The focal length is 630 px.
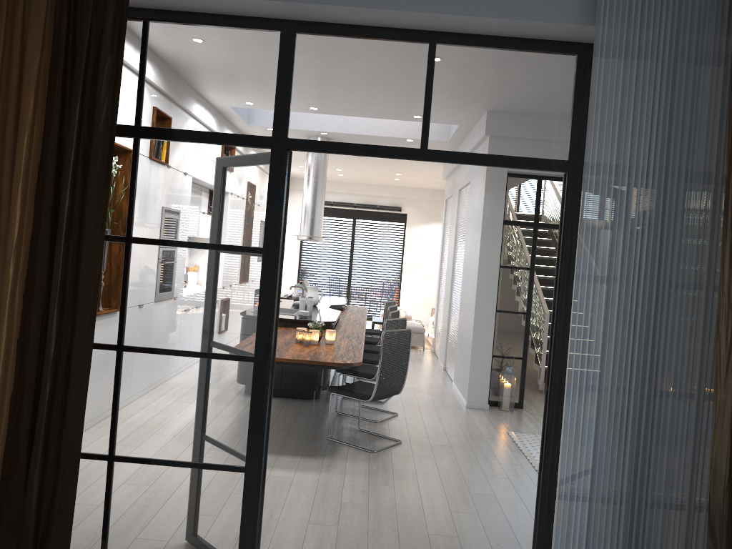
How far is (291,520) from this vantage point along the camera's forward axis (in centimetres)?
382

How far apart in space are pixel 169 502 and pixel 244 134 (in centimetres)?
177

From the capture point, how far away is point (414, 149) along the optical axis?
2.96m

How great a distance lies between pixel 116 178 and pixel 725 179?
2.72 m

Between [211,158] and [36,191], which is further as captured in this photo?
[211,158]

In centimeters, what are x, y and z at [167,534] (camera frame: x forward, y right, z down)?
(300, -94, 131)

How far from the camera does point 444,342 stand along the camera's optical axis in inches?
378

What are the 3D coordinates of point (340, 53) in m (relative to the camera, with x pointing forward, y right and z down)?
(2.98, -0.12, -0.96)

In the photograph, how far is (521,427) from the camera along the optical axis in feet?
21.2

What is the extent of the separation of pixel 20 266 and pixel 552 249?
10.1 meters

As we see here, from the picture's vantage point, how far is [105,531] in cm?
300

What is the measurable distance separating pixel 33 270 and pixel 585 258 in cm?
234

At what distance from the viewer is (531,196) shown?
7.32m

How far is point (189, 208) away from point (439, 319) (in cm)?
815

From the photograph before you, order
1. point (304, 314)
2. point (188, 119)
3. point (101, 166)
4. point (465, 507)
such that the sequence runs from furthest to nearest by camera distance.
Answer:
point (304, 314) → point (465, 507) → point (188, 119) → point (101, 166)

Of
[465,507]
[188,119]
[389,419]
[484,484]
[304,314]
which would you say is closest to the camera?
[188,119]

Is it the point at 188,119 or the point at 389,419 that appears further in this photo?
the point at 389,419

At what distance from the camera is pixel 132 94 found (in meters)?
2.99

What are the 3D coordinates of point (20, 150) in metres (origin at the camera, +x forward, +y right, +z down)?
(2.66, -1.45, -0.45)

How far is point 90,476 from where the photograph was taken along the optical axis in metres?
3.00

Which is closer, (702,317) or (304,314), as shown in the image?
(702,317)

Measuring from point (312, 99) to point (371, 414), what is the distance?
4.26m

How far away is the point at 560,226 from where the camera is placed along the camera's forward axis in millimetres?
2976
